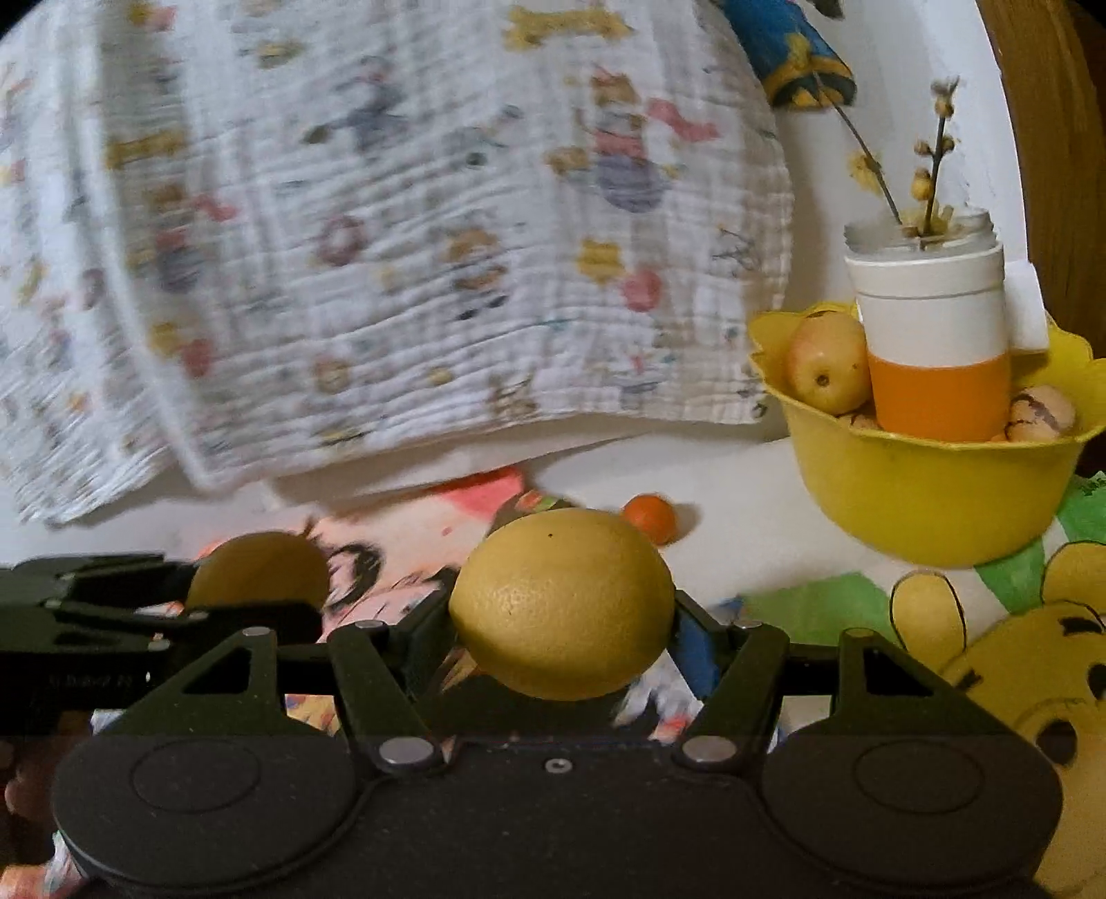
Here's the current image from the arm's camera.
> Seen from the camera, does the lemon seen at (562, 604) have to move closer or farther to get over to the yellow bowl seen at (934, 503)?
farther
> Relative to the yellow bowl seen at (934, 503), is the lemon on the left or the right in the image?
left
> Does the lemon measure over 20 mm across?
yes
